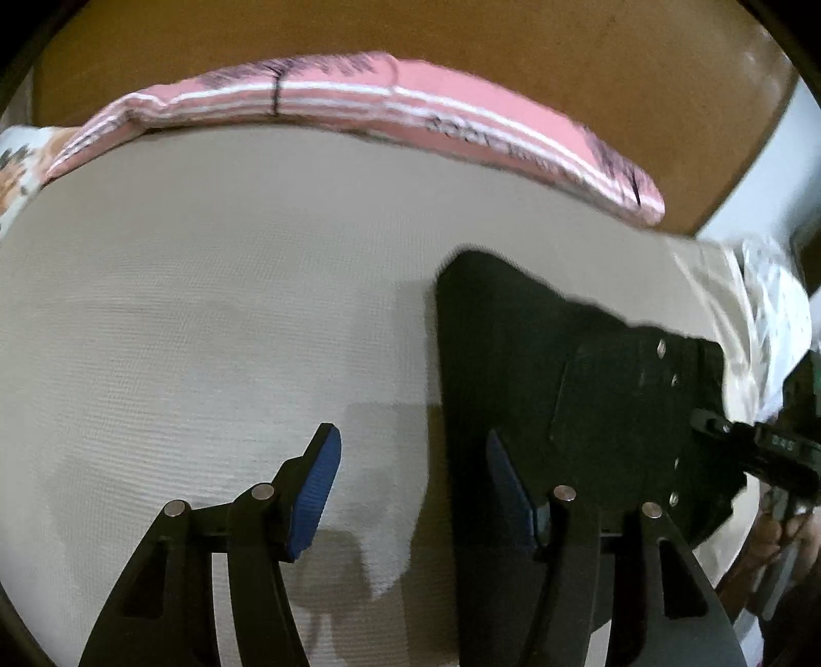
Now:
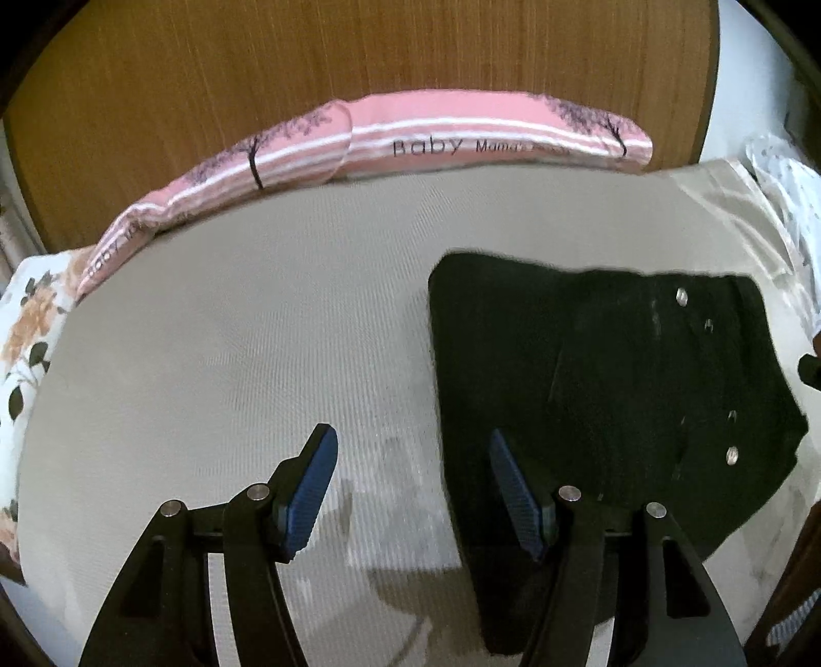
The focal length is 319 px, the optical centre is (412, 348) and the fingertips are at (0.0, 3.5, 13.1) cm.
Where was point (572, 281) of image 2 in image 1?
[574, 308]
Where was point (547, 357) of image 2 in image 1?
[549, 374]
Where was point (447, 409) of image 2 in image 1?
[450, 409]
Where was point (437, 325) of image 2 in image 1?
[446, 319]
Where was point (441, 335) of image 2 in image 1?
[451, 331]
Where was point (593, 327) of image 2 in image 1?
[592, 355]
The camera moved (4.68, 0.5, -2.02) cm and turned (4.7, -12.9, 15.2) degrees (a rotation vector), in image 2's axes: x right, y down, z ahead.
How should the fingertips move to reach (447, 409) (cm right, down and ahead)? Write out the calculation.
Match in image 1: (450, 409)
Lens distortion: small
Corrected for the turn = (450, 409) rotated by (-4.7, 12.9, -15.2) degrees = (547, 418)
Disparity in x = 547 - 447 = 100 px
Pixels from centre = 547 - 412 = 135 px
Depth = (focal length * move right - pixels from centre * move ahead) / disparity = (319 * 4.68 - 135 * (-2.02)) / 100 = (1492.92 - (-272.7)) / 100 = 1765.62 / 100 = 17.7 cm
Right of the camera = (x - centre x) * depth / focal length = (447 - 412) * 17.7 / 319 = 1.9 cm
Down from the camera = (y - centre y) * depth / focal length = (409 - 348) * 17.7 / 319 = 3.4 cm
Offset = (right, down, depth) - fingertips = (1.9, 3.4, 17.7) - (0.0, 3.5, 13.1) = (1.9, -0.1, 4.6) cm
Between the fingers? no
